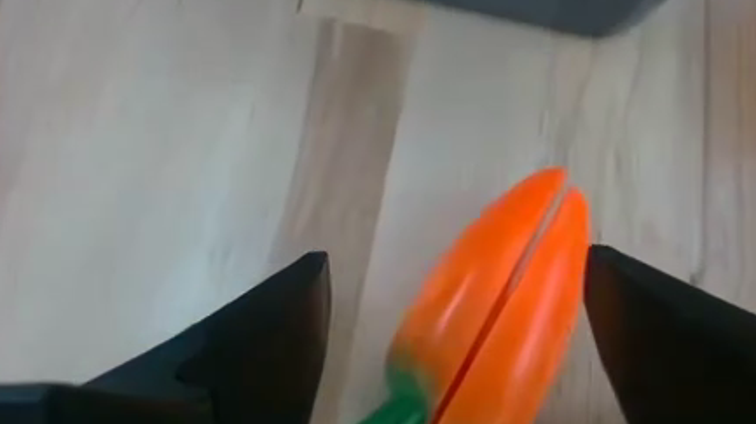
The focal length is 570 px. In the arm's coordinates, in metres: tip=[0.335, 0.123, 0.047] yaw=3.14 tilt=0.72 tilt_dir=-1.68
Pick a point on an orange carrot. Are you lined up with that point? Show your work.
Orange carrot: pixel (505, 271)
Where the gripper would land if lowered vertically: (435, 294)
Offset right in the picture ~ 0.016 m
Offset up in the picture ~ 0.005 m
Picture right, in the arm's axes = (cos(yaw), sin(yaw)) = (cos(3.14), sin(3.14)) = (-1.000, 0.002)
Picture up, in the arm's axes = (-sin(yaw), cos(yaw)) = (-0.002, -1.000)
Move = offset right * picture right + offset up * picture up = 0.016 * (-1.000, 0.002) + 0.005 * (-0.002, -1.000) = (-0.016, -0.005) m
New position = tip + move = (0.335, 0.123) + (-0.016, -0.005) = (0.319, 0.118) m
Distance to move = sqrt((-0.016)**2 + (-0.005)**2) = 0.017 m
Lined up (within 0.02 m)? 0.017 < 0.02, so yes
